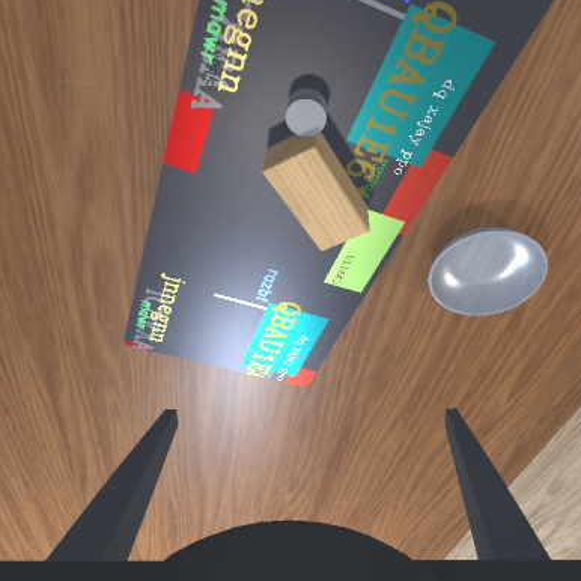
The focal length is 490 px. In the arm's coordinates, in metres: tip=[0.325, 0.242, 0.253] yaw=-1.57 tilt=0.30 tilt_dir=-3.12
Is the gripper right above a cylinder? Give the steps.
Cylinder: at (306, 112)
Spot straight below the gripper: (324, 77)
Gap right in the image: about -0.015 m
Gap up in the image: about -0.019 m
Image right, in the arm's axes = (cos(yaw), sin(yaw)) = (cos(-1.57), sin(-1.57)) = (0.001, -1.000)
Image up, in the arm's axes = (-sin(yaw), cos(yaw)) = (1.000, 0.001)
Move = gap right * image right + gap up * image up = -0.015 * (0.001, -1.000) + (-0.019) * (1.000, 0.001) = (-0.019, 0.015) m
Goal = tip + move = (0.325, 0.242) + (-0.019, 0.015) = (0.306, 0.257) m
Distance to move = sqrt((-0.019)^2 + 0.015^2) = 0.024 m
Lined up (within 0.02 m)? 0.024 >= 0.02, so no
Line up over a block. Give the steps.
Block: at (316, 190)
Spot straight below the gripper: (324, 77)
Gap right in the image: about -0.008 m
Gap up in the image: about -0.079 m
Image right, in the arm's axes = (cos(yaw), sin(yaw)) = (cos(-1.57), sin(-1.57)) = (0.001, -1.000)
Image up, in the arm's axes = (-sin(yaw), cos(yaw)) = (1.000, 0.001)
Move = gap right * image right + gap up * image up = -0.008 * (0.001, -1.000) + (-0.079) * (1.000, 0.001) = (-0.079, 0.008) m
Goal = tip + move = (0.325, 0.242) + (-0.079, 0.008) = (0.246, 0.250) m
Distance to move = sqrt((-0.079)^2 + 0.008^2) = 0.079 m
Already lined up (within 0.02 m)? 0.079 >= 0.02, so no
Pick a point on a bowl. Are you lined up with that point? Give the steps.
Bowl: at (488, 271)
Spot straight below the gripper: (324, 77)
Gap right in the image: about 0.163 m
Gap up in the image: about -0.206 m
Image right, in the arm's axes = (cos(yaw), sin(yaw)) = (cos(-1.57), sin(-1.57)) = (0.001, -1.000)
Image up, in the arm's axes = (-sin(yaw), cos(yaw)) = (1.000, 0.001)
Move = gap right * image right + gap up * image up = 0.163 * (0.001, -1.000) + (-0.206) * (1.000, 0.001) = (-0.206, -0.163) m
Goal = tip + move = (0.325, 0.242) + (-0.206, -0.163) = (0.119, 0.079) m
Distance to move = sqrt((-0.206)^2 + (-0.163)^2) = 0.263 m
Lined up (within 0.02 m)? 0.263 >= 0.02, so no
